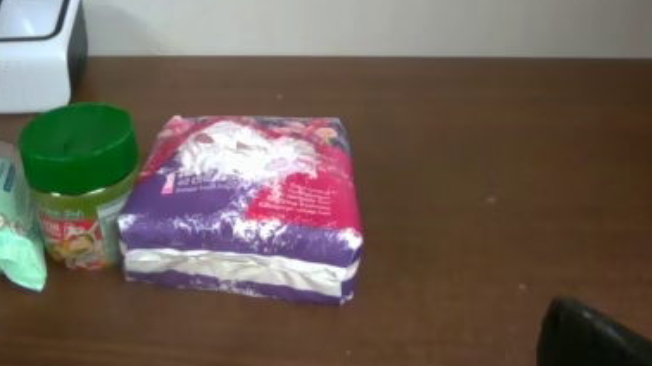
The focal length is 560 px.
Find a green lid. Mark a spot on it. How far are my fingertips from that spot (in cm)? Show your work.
Where the fingertips would meet: pixel (250, 326), depth ~ 9.5 cm
Green lid: pixel (78, 147), depth ~ 30.9 cm
Ahead = object depth - fingertip depth = 30.9 - 9.5 = 21.4 cm
Right of the fingertips ~ -9.5 cm
Down from the fingertips ~ -2.0 cm
Straight-line distance = sqrt(ahead**2 + right**2 + down**2) = sqrt(21.4**2 + (-9.5)**2 + (-2.0)**2) = 23.5 cm
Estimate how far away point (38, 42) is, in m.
0.51
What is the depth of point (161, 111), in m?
0.52
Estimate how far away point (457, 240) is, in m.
0.36
